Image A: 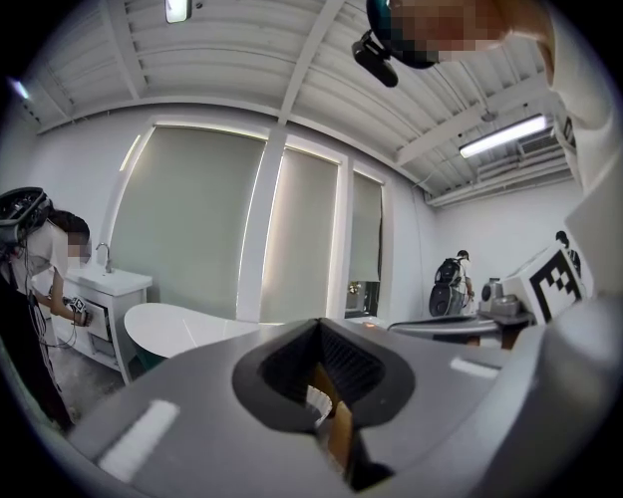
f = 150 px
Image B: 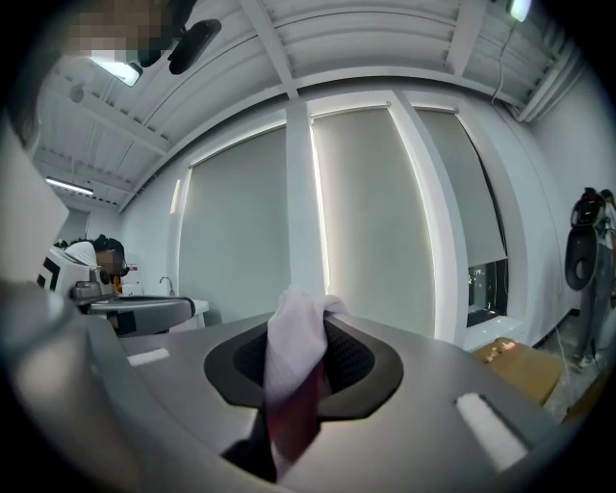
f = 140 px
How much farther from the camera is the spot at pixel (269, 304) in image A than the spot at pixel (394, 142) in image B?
0.47 m
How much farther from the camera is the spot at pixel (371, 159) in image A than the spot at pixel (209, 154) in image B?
0.45 m
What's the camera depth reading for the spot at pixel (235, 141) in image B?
1.32 m
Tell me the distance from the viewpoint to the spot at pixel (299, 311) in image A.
1.55 m
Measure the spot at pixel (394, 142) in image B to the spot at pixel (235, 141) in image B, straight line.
1.58 m
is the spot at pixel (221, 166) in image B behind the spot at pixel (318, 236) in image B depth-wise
Yes
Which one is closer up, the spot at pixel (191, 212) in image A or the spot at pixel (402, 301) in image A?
The spot at pixel (191, 212) in image A
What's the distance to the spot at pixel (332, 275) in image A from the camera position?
1.68 m
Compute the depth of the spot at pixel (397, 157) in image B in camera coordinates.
0.95 m
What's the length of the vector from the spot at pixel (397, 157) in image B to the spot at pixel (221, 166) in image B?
1.70 m
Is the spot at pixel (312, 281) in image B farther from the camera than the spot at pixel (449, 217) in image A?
No
